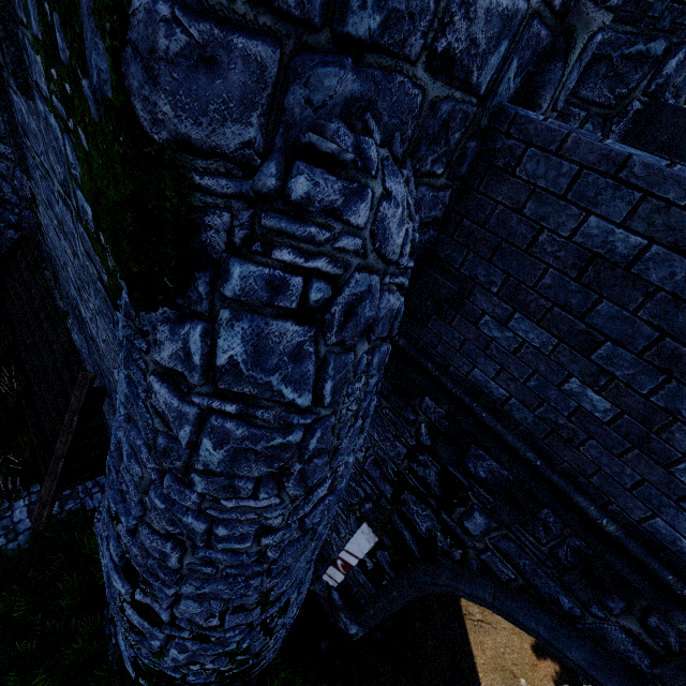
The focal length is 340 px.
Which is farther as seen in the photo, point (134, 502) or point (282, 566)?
point (282, 566)

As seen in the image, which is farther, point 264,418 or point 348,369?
point 348,369

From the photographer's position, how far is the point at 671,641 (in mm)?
3469

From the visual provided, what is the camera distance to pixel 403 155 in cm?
257

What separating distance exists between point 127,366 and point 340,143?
2.36m

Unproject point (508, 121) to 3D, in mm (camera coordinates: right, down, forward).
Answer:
(1400, -1872, 2900)

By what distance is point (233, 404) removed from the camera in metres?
2.29

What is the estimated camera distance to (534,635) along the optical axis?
4391 mm

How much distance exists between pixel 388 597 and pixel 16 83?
910 centimetres

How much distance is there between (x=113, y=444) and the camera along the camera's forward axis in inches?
151

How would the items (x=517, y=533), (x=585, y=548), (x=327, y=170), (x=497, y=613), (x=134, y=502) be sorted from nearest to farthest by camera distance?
(x=327, y=170)
(x=134, y=502)
(x=585, y=548)
(x=517, y=533)
(x=497, y=613)

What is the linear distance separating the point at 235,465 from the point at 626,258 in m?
3.34

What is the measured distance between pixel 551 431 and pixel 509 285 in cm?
146

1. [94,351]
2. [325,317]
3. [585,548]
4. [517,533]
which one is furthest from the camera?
[94,351]

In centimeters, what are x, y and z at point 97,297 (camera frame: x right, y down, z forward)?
(-266, -49, 371)

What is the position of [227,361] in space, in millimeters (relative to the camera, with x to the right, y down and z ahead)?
(-734, 120, 2186)

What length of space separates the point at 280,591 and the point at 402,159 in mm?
5216

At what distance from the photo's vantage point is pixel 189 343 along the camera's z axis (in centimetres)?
221

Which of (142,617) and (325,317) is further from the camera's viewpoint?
(142,617)

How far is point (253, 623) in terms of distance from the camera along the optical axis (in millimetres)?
4633

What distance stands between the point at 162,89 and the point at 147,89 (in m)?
0.09

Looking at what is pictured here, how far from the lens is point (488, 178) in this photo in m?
3.13

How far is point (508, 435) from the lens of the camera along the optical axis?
3.58 m
